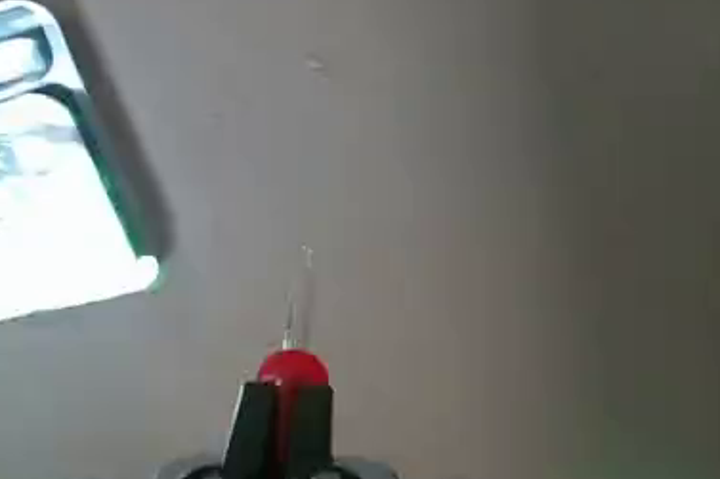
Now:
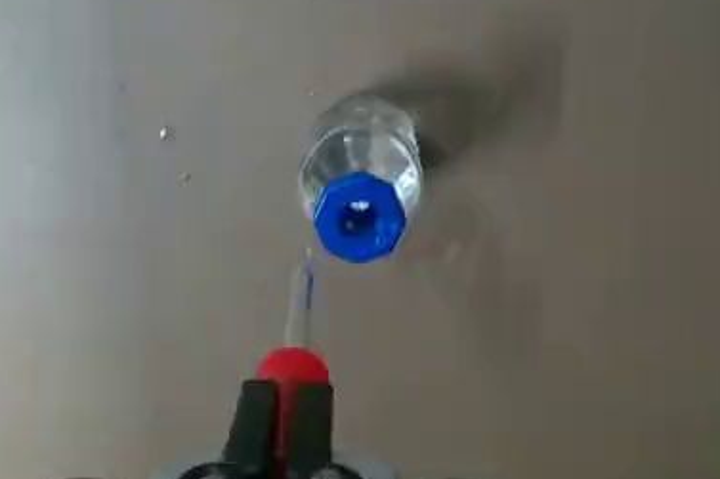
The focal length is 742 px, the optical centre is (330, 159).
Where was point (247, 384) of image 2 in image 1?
on the gripper
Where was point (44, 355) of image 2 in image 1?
[499, 290]
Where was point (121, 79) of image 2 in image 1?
[553, 37]
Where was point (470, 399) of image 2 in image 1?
out of view
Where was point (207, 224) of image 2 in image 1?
[636, 145]
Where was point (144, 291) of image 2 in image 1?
[583, 215]
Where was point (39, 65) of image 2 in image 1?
[481, 43]
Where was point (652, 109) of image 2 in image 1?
out of view
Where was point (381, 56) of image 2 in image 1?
out of view
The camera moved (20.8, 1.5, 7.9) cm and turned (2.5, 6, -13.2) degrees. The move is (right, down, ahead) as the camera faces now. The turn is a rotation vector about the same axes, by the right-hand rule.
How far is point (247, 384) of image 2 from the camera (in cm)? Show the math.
In image 1: it moves with the camera, so can't triangulate
Depth ≈ 14.5 cm
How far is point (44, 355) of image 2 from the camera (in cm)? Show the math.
In image 1: (499, 290)
Lens distortion: small
Without the rotation = (499, 290) rotated by (-2.5, -6, 13.2) degrees = (383, 347)
Shift in x = 383 − 44 = 339 px
Pixels from centre = 383 − 330 = 53 px
Depth = (focal length × move right − pixels from centre × move ahead) ÷ shift = (742 × 20.8 − 53 × 7.9) ÷ 339 = (15433.6 − 418.7) ÷ 339 = 15014.9 ÷ 339 = 44.3 cm
